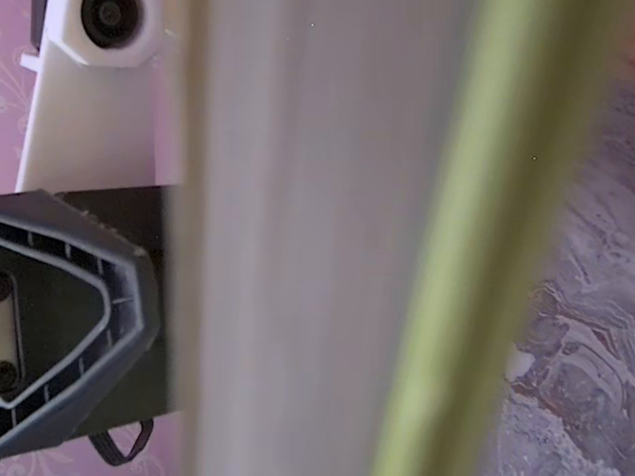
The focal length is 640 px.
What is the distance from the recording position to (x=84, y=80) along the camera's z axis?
20.0 cm

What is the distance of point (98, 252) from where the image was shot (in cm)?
13.6

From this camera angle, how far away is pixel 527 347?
0.36 metres

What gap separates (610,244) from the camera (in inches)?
13.36

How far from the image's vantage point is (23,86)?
0.64m

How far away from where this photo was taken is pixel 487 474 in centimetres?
34.9

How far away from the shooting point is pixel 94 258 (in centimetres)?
13.9

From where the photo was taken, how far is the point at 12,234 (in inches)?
6.22

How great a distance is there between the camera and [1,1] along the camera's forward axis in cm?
61.2
